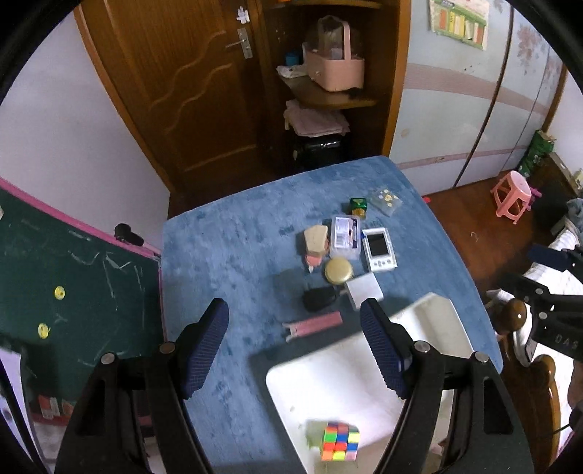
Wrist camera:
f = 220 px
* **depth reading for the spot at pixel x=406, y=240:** 17.1 inches
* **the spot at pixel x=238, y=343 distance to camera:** 14.8 inches
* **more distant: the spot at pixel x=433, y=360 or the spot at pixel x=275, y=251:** the spot at pixel x=275, y=251
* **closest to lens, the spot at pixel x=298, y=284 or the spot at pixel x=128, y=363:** the spot at pixel x=128, y=363
